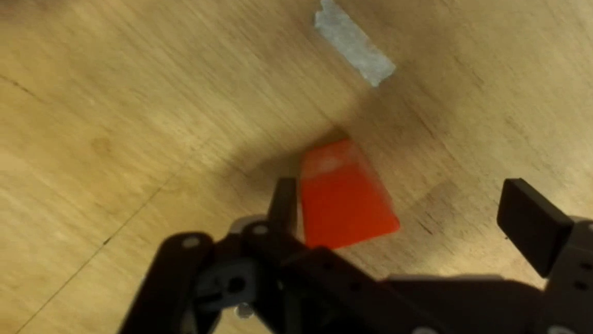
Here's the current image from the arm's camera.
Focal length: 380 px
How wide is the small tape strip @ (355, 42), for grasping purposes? 14mm
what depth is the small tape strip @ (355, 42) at 164mm
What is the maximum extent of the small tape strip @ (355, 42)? 41mm
